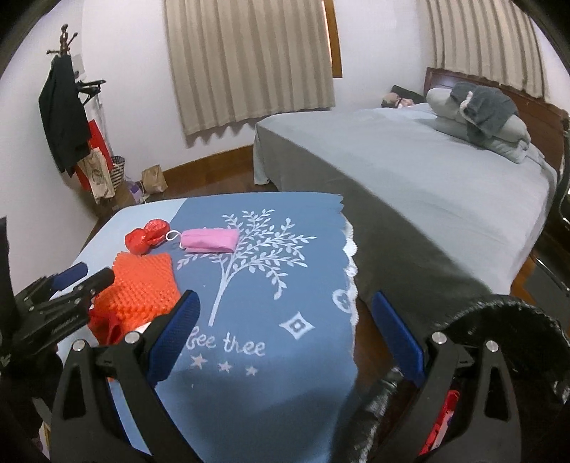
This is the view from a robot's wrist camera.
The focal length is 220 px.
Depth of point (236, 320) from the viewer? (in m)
0.221 m.
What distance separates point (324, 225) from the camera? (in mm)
335 mm.
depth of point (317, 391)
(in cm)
15.5 cm.
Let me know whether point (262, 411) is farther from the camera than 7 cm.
Yes.
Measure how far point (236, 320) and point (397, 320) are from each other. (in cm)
18.3 cm.
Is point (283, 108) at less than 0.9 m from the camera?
No.
